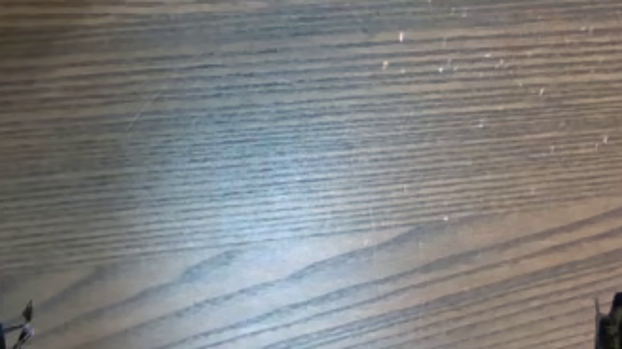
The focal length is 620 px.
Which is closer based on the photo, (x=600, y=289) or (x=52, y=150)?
(x=52, y=150)

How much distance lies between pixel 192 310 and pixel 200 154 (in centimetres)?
7.0

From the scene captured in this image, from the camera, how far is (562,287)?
0.279 meters

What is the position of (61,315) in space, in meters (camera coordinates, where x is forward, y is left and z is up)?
(0.236, 0.094, -0.052)

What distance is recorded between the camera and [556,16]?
0.206 m

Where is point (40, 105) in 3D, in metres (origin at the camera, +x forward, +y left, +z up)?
(0.190, 0.084, 0.022)

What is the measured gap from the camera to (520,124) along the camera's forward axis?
0.228 meters

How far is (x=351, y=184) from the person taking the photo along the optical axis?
0.228 meters

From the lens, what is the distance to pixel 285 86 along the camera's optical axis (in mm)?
202

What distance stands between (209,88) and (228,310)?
9.7 centimetres

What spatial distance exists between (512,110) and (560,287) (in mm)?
98

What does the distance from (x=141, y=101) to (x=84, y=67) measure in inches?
0.80

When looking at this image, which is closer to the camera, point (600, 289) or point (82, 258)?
point (82, 258)

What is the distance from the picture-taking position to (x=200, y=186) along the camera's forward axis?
217 millimetres

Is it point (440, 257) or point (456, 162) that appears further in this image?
point (440, 257)

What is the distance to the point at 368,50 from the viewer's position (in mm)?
201

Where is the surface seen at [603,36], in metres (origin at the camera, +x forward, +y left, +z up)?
(0.214, -0.104, 0.049)

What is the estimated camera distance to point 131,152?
20.5 cm

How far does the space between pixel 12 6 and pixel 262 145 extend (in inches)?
3.49

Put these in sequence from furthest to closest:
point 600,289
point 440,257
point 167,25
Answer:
1. point 600,289
2. point 440,257
3. point 167,25

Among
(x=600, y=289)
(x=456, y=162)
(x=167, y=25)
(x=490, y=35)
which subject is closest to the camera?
(x=167, y=25)

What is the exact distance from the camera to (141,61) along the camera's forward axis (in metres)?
0.189

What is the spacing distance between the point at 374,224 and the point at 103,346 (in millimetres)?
116
